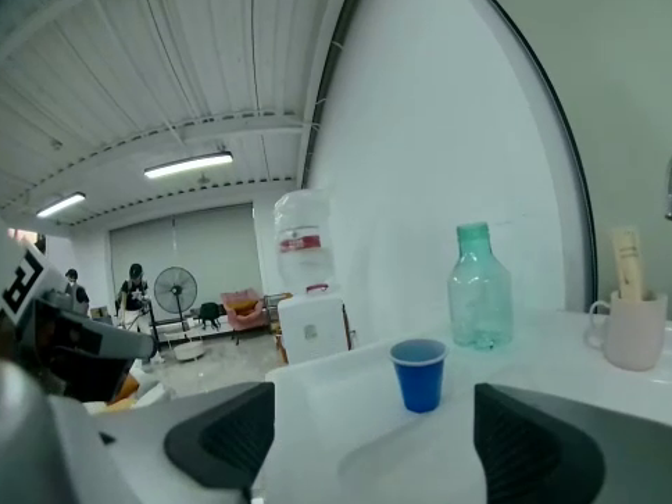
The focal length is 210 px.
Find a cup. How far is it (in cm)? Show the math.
Location: (417, 375)
Edge pixels: (397, 376), (442, 376)
Apparent size = 442 - 397 = 45 px
Real size ~ 5.1 cm
Distance from the camera = focal length * real size / apparent size = 210 * 5.1 / 45 = 23.8 cm
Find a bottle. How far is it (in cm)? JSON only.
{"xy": [479, 289], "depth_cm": 35.6}
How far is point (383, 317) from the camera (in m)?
1.170
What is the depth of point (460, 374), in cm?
29.8
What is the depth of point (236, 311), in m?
3.261
